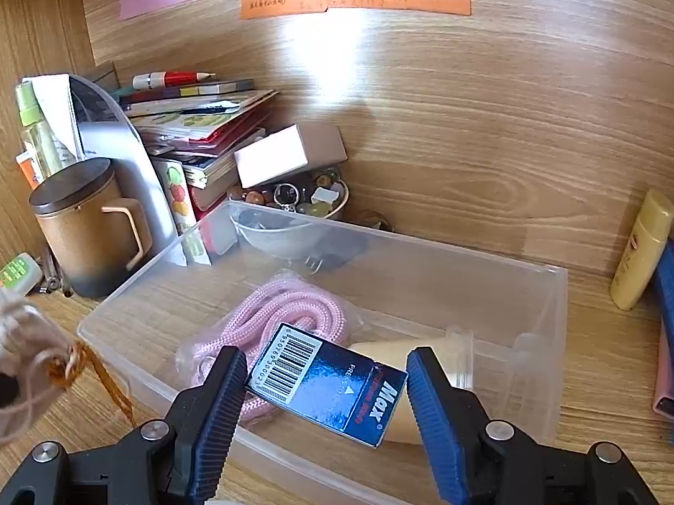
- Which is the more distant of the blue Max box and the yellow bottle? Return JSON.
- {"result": "yellow bottle"}
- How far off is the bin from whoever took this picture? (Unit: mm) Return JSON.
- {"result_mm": 228}
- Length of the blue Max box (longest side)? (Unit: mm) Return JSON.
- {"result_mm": 47}
